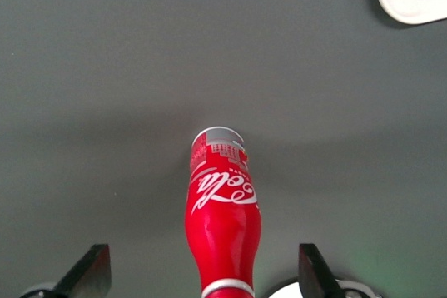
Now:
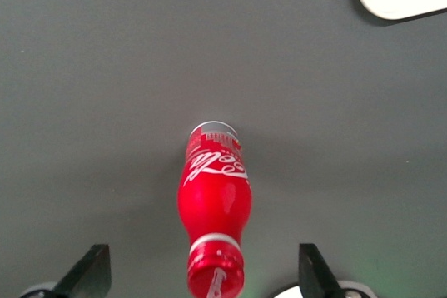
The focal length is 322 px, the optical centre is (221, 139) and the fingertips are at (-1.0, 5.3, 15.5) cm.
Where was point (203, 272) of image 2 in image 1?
out of view
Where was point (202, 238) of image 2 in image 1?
[214, 284]
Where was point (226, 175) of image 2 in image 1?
[236, 203]
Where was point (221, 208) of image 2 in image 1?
[232, 247]
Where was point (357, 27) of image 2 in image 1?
[373, 30]
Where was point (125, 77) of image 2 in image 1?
[124, 82]
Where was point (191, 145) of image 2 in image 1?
[195, 156]
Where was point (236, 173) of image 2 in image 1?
[246, 199]
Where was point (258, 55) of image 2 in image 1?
[266, 59]
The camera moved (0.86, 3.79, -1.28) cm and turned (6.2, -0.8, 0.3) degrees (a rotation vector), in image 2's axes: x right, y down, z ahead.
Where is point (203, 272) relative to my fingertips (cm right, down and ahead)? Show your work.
Match in image 1: out of view, so can't triangulate
Estimated depth ~ 14.3 cm
Right of the camera = (x - centre x) * depth / focal length = (203 - 221) * 14.3 / 322 = -0.8 cm
Down from the camera = (y - centre y) * depth / focal length = (272 - 139) * 14.3 / 322 = 5.9 cm
From the fingertips = (right, down, depth) - fingertips = (-0.8, 5.9, 14.3) - (-1.0, 5.3, 15.5) = (0.2, 0.6, -1.2) cm
Would closing now pinch that exact spot? yes
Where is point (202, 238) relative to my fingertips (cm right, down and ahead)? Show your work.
Match in image 1: (214, 284)
Lens distortion: small
Corrected for the turn = (214, 284) rotated by (-6.2, 0.8, -0.3) degrees = (219, 328)
Shift in y = 328 - 238 = 90 px
Pixels from centre = 328 - 139 = 189 px
Depth = (focal length * move down - pixels from centre * move ahead) / shift = (322 * 3.79 - 189 * (-1.28)) / 90 = (1220.38 - (-241.92)) / 90 = 1462.3 / 90 = 16.2 cm
Right of the camera = (x - centre x) * depth / focal length = (202 - 221) * 16.2 / 322 = -1.0 cm
Down from the camera = (y - centre y) * depth / focal length = (238 - 139) * 16.2 / 322 = 5.0 cm
From the fingertips = (right, down, depth) - fingertips = (-1.0, 5.0, 16.2) - (-1.0, 5.3, 15.5) = (0.0, -0.3, 0.7) cm
Would closing now pinch that exact spot? maybe
